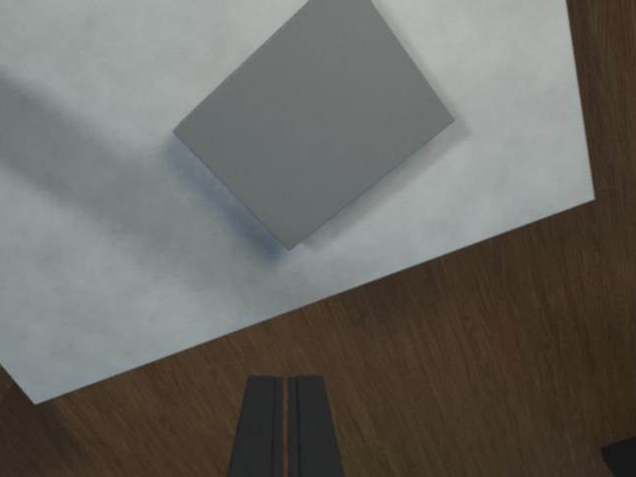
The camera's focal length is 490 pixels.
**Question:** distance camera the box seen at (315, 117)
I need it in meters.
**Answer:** The z-distance from the camera to the box seen at (315, 117) is 0.344 m.

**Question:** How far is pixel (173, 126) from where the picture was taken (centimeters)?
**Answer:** The camera is separated from pixel (173, 126) by 37.2 cm.

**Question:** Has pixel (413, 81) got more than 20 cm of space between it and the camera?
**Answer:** yes

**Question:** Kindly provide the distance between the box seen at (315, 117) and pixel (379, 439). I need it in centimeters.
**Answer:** From the box seen at (315, 117) to pixel (379, 439) it is 155.6 cm.

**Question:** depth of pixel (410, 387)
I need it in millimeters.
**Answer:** The camera is separated from pixel (410, 387) by 1591 mm.

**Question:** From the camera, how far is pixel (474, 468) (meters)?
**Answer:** Measured from the camera, pixel (474, 468) is 1.777 m away.

